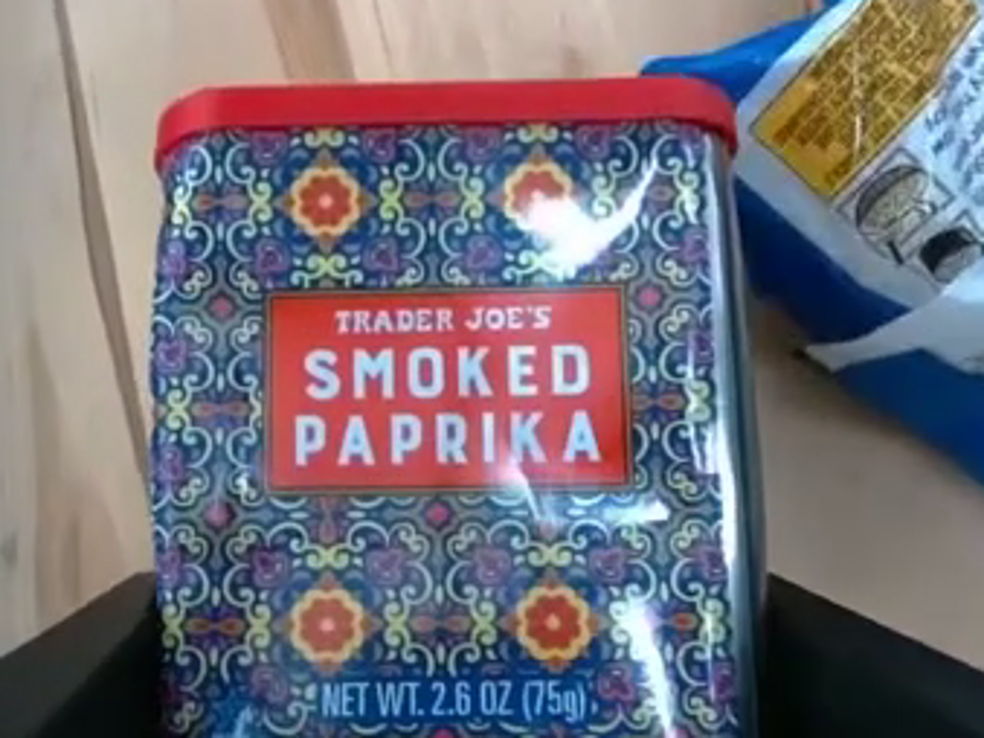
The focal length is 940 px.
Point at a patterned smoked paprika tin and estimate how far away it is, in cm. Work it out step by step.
Position in the image: (460, 495)
Endpoints: (153, 474), (757, 466)
Apparent size = √((757 - 153)² + (474 - 466)²) = 604 px
Physical size ≈ 5.8 cm
Depth = focal length · physical size / apparent size = 940 · 5.8 / 604 = 9.0 cm
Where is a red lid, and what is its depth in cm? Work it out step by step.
Position in the image: (677, 100)
Endpoints: (160, 126), (731, 111)
Apparent size = √((731 - 160)² + (126 - 111)²) = 571 px
Physical size ≈ 5.8 cm
Depth = focal length · physical size / apparent size = 940 · 5.8 / 571 = 9.5 cm
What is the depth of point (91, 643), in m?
0.085
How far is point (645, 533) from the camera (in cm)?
8.9
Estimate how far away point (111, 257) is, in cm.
14.4
